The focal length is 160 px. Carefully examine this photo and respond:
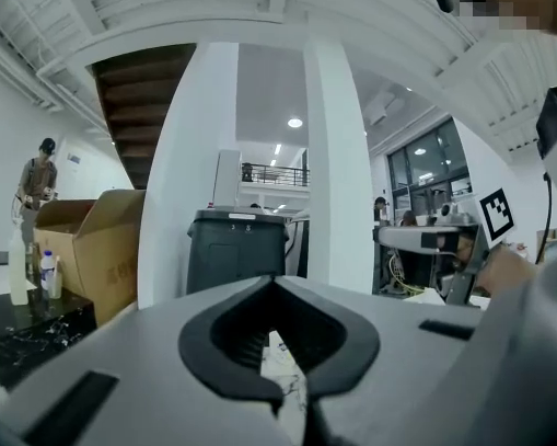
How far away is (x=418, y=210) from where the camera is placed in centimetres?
512.9

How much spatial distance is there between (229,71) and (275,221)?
213.5 centimetres

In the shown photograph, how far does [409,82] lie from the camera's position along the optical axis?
101.5cm

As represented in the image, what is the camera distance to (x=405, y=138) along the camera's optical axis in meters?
4.887

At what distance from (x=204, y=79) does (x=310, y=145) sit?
972mm

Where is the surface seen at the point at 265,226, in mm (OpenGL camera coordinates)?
(-71, -19, -894)

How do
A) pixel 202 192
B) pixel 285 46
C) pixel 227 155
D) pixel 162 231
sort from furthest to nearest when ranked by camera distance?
pixel 227 155 → pixel 202 192 → pixel 285 46 → pixel 162 231

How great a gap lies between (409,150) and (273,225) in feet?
24.268

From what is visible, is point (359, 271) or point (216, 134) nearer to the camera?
point (359, 271)

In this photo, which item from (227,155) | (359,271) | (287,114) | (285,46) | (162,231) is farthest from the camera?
(287,114)

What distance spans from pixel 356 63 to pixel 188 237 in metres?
2.029

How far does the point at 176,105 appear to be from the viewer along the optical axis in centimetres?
72.9

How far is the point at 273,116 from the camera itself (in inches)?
194.18

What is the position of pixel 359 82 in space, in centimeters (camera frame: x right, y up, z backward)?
(232.3, 379.2, -331.4)

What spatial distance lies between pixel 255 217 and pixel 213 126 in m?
1.272

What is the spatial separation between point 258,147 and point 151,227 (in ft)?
21.131

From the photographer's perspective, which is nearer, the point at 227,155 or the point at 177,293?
the point at 177,293

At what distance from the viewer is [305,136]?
5961 mm

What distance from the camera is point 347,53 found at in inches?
33.94

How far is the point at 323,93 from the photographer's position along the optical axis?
2.088ft

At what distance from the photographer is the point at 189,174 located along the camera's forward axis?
1.049 m

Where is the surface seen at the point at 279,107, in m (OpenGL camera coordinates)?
(0.057, 3.703, -4.533)

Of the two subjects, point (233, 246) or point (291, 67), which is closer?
point (233, 246)
